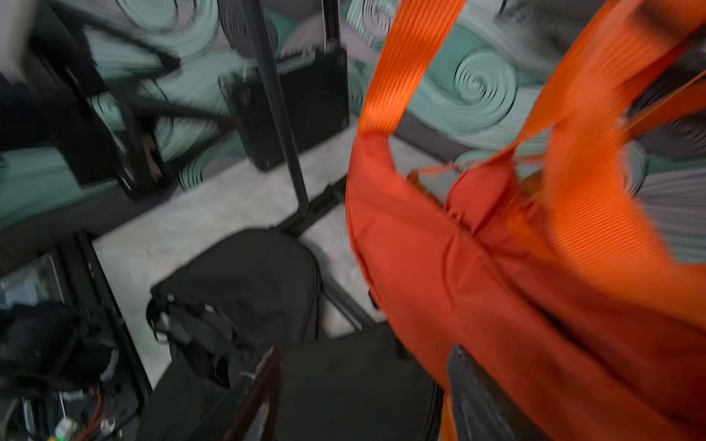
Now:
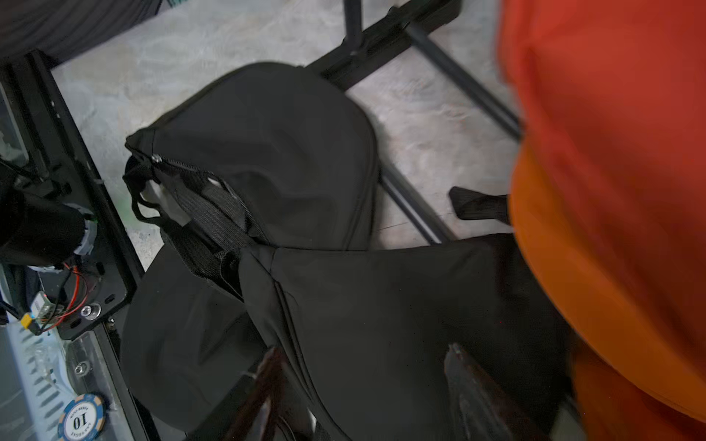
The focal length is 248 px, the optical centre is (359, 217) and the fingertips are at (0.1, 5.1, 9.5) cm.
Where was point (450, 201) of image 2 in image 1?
[370, 299]
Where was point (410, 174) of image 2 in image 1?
[345, 284]
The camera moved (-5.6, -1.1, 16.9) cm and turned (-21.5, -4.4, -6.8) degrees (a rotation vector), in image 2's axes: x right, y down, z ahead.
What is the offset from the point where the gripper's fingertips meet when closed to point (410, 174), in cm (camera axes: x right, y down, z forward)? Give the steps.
Match in image 1: (345, 284)
Lens distortion: small
With the camera's turn undone = (345, 284) rotated by (21.5, 4.4, 6.8) degrees = (362, 188)
Disparity in x = 362 − 410 = -48 px
Pixels from centre = 362 − 359 = 3 px
Depth = (focal length × move right − pixels from centre × move ahead) / disparity = (248 × (-5.6) − 3 × 16.9) / (-48) = (-1388.8 − 50.7) / (-48) = -1439.5 / (-48) = 30.0 cm
Right of the camera ≈ 6.2 cm
Down from the camera ≈ -4.9 cm
From the fingertips = (right, down, depth) − fingertips = (6.2, -4.9, 30.0) − (0.1, 5.1, 9.5) = (6.1, -10.0, 20.5) cm
Would closing now pinch that exact spot? no
